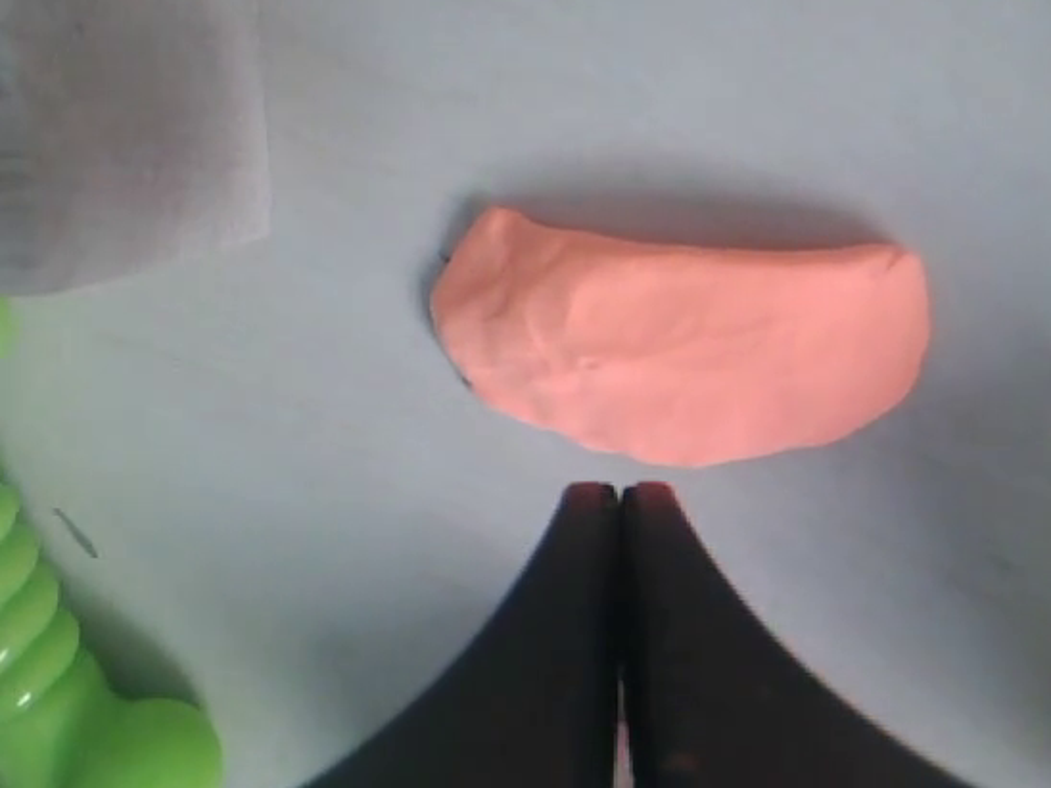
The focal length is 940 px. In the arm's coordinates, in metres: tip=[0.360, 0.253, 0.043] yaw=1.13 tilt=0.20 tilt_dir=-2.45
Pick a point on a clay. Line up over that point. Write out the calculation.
Clay: at (666, 355)
Going straight down, the gripper lands at: (669, 396)
Gap right in the image ≈ -0.001 m
Gap up in the image ≈ 0.009 m
Image right, in the arm's axes = (cos(yaw), sin(yaw)) = (cos(1.13), sin(1.13)) = (0.427, 0.904)
Image up, in the arm's axes = (-sin(yaw), cos(yaw)) = (-0.904, 0.427)
Move = gap right × image right + gap up × image up = -0.001 × (0.427, 0.904) + 0.009 × (-0.904, 0.427) = (-0.009, 0.003) m
Target = tip + move = (0.360, 0.253) + (-0.009, 0.003) = (0.351, 0.256) m
Distance to move = √((-0.009)² + 0.003²) = 0.009 m
Lined up to begin with (within 0.02 m)? 0.009 < 0.02, so yes
